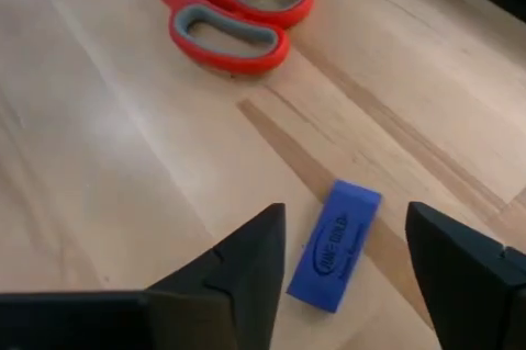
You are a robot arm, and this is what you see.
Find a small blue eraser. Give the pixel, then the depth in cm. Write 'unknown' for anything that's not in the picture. 336,246, 13.8cm
